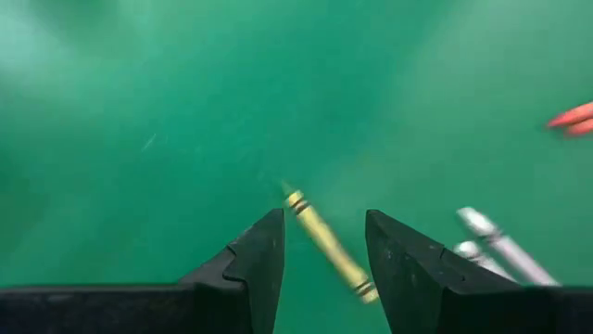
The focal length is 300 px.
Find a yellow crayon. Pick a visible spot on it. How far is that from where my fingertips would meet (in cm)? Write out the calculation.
Where the fingertips would meet: at (327, 222), depth ≈ 11.0 cm
Yellow crayon: at (316, 226), depth ≈ 18.4 cm
Forward = object depth − fingertip depth = 18.4 − 11.0 = 7.4 cm
Right of the fingertips ≈ 0.0 cm
Down from the fingertips ≈ 1.6 cm
Distance = √(forward² + right² + down²) = √(7.4² + 0.0² + 1.6²) = 7.6 cm
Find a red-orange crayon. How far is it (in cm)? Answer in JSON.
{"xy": [562, 120], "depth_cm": 21.2}
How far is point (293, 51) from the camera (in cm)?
20.2
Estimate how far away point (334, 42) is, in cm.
20.7
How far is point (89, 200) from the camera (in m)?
0.174
